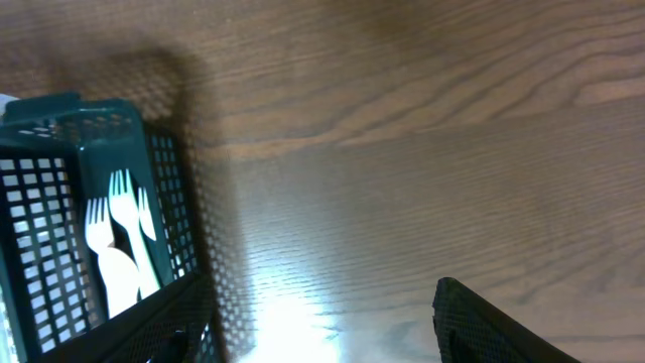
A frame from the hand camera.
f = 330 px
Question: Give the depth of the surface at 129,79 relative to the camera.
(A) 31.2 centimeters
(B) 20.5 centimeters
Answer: A

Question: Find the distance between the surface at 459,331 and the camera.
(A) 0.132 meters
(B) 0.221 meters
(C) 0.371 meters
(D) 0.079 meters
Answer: D

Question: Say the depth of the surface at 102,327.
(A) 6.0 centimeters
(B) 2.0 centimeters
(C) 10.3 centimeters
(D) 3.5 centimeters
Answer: A

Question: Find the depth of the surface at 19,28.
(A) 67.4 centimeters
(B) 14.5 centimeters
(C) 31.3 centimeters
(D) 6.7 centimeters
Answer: C

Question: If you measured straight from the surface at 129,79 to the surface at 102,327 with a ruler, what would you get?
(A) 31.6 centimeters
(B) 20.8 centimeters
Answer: A

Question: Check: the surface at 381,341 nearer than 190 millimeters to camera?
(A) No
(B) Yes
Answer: A

